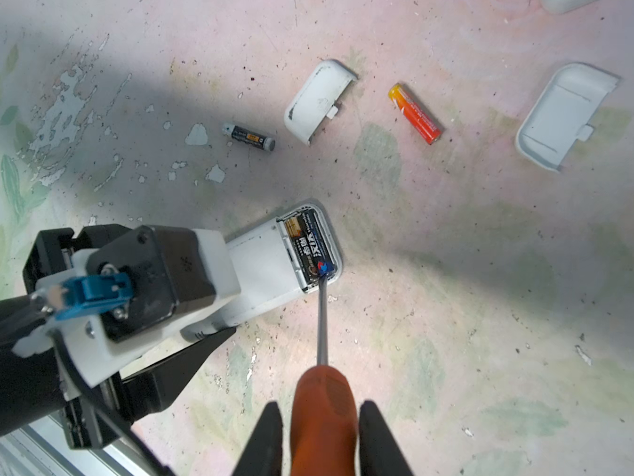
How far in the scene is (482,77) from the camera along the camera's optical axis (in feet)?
0.67

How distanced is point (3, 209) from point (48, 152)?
0.08 m

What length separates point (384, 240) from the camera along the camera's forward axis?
217 millimetres

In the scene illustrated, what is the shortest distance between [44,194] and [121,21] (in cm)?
16.8

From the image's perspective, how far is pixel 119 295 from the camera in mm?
103

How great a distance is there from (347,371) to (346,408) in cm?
14.2

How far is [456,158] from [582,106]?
72 millimetres

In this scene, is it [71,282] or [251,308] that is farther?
[251,308]

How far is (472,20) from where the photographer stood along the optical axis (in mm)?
206

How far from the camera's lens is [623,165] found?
18.2cm

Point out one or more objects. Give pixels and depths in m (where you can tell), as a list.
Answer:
- screwdriver (323, 395)
- orange battery (415, 112): 0.204 m
- loose dark battery (248, 136): 0.236 m

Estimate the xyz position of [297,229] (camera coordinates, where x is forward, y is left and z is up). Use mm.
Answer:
(222, 13, 5)

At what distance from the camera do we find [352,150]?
224 millimetres

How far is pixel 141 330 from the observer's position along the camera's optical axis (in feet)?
0.36

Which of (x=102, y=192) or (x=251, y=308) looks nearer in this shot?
(x=251, y=308)

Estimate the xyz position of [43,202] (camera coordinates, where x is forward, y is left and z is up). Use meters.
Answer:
(0.305, 0.263, 0.031)

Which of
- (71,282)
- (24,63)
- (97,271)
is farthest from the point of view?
(24,63)

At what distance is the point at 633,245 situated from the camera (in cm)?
18.0
